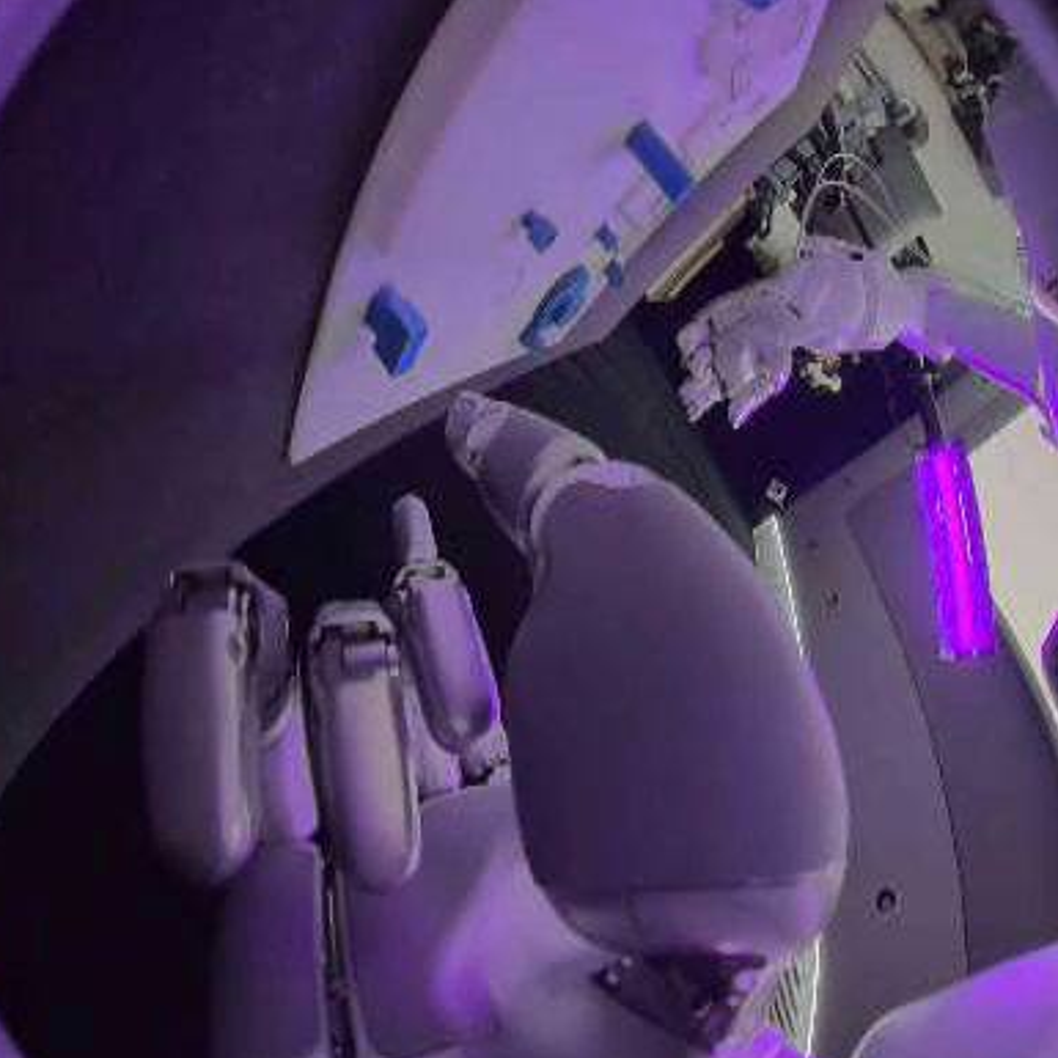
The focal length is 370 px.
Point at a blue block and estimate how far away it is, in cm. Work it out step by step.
Pixel: (397, 331)
Edges: (374, 343), (417, 312)
Span in the image = √((417 − 374)² + (343 − 312)²) = 53 px
True span ≈ 2.0 cm
Depth = focal length × true span / span in the image = 370 × 2.0 / 53 = 14.0 cm
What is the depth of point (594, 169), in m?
0.14
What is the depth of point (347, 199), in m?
0.09
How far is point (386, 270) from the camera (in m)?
0.12
